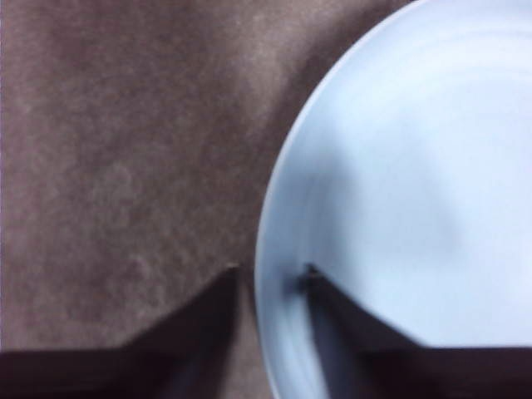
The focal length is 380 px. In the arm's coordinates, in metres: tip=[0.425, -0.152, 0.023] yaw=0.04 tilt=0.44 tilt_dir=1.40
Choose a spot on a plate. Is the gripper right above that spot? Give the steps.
Plate: at (399, 191)
Where the gripper would land: (272, 276)
Gap right in the picture ≈ 0.051 m
Gap up in the picture ≈ 0.030 m
Picture right, in the arm's axes = (cos(yaw), sin(yaw)) = (cos(0.04), sin(0.04)) = (0.999, 0.040)
Picture up, in the arm's axes = (-sin(yaw), cos(yaw)) = (-0.040, 0.999)
Move = gap right * picture right + gap up * picture up = 0.051 * (0.999, 0.040) + 0.030 * (-0.040, 0.999) = (0.050, 0.032) m
Goal = tip + move = (0.425, -0.152) + (0.050, 0.032) = (0.475, -0.120) m
Length of the move = sqrt(0.050^2 + 0.032^2) = 0.059 m
Lined up (within 0.02 m)? 0.059 >= 0.02, so no
